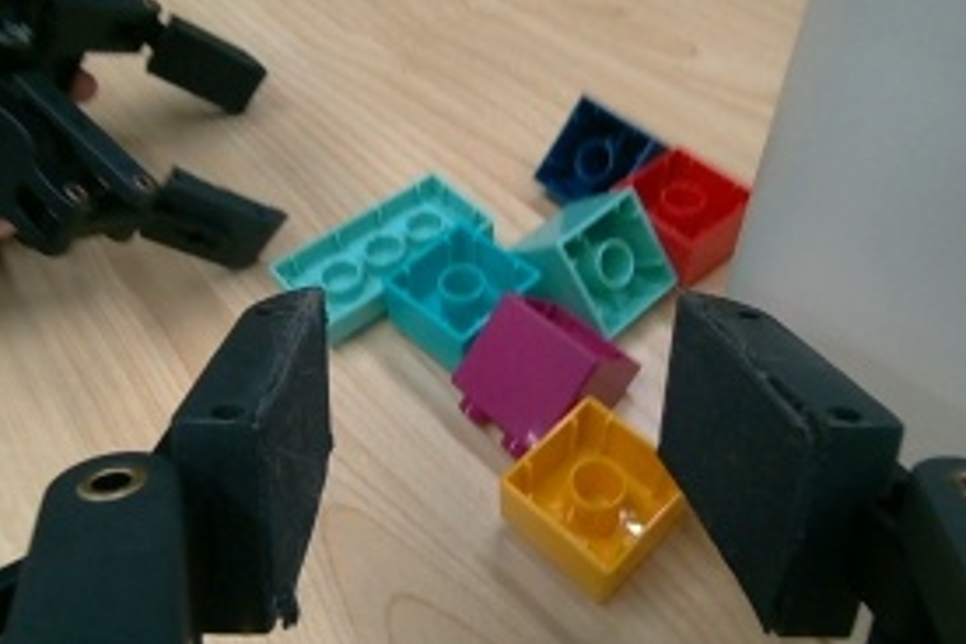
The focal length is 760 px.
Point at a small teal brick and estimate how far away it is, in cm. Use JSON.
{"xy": [593, 250], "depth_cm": 21.3}
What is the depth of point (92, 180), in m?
0.207
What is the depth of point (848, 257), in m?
0.101
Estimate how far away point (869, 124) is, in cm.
8.9
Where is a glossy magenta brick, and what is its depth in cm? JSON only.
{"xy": [544, 362], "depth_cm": 18.5}
